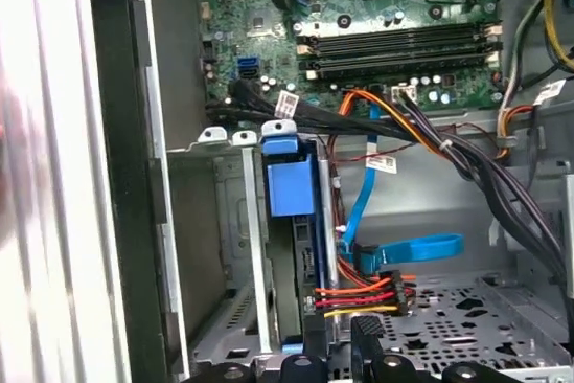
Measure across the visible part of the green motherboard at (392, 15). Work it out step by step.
Actual span ≈ 24.6 cm
Endpoints: (201, 15), (499, 15)
Span in the image = 499 - 201 = 298 px
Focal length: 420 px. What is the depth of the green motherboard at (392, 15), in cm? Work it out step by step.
Depth = focal length · actual span / span in the image = 420 · 24.6 / 298 = 34.7 cm
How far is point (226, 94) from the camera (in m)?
0.349
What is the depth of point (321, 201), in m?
0.220
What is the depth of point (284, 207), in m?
0.209
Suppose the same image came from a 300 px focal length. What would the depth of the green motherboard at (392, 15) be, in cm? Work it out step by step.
Depth = focal length · actual span / span in the image = 300 · 24.6 / 298 = 24.8 cm
